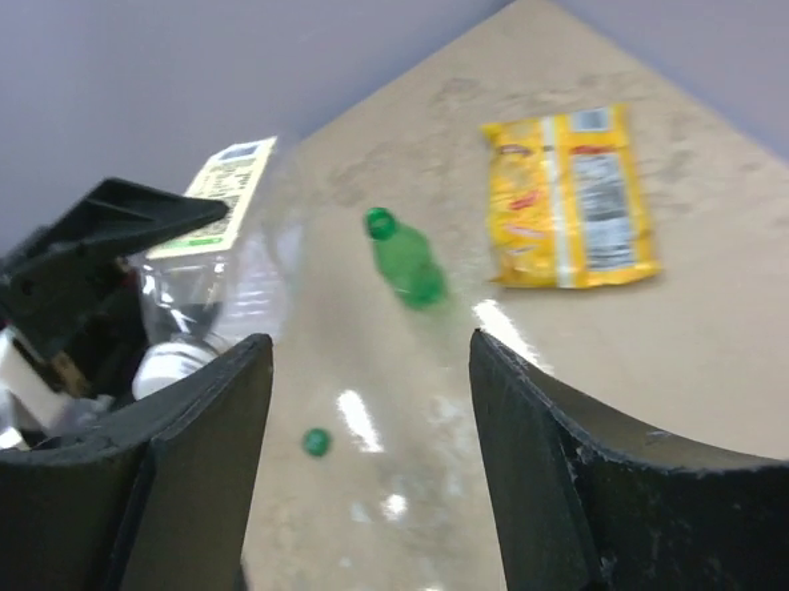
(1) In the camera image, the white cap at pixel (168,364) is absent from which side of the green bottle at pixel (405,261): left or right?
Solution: Right.
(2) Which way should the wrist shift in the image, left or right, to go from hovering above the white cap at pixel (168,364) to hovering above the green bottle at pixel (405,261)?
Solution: Right.
